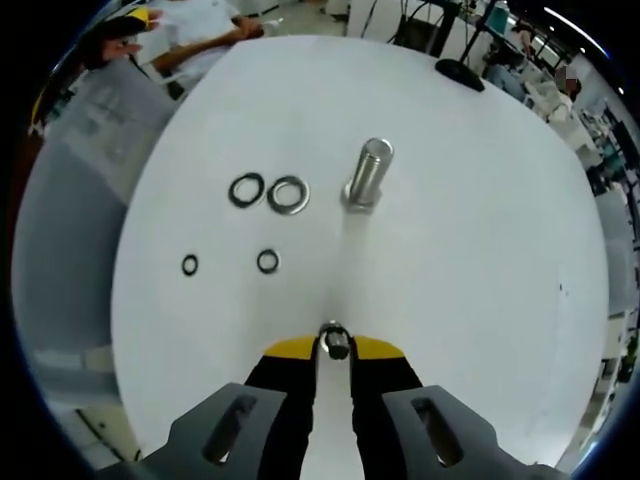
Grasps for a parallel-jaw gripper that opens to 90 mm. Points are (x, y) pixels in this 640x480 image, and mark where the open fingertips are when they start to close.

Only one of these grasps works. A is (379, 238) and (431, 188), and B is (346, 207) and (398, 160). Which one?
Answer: B

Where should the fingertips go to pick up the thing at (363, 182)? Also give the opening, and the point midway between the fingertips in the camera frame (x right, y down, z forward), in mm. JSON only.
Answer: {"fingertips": [[346, 148], [394, 208]], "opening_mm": 56, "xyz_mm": [29, -47, 138]}

